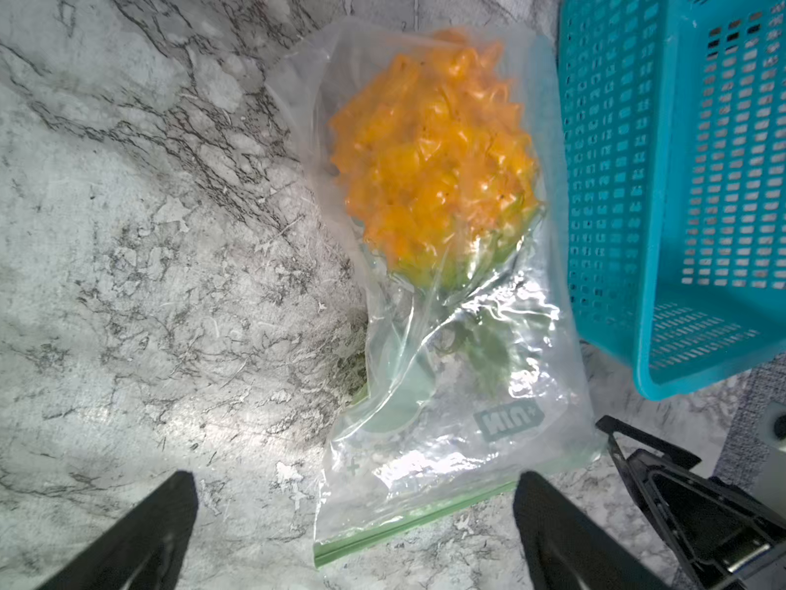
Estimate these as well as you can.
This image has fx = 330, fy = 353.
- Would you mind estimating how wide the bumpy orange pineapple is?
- Looks like 0.099 metres.
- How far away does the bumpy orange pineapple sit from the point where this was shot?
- That's 0.163 metres.
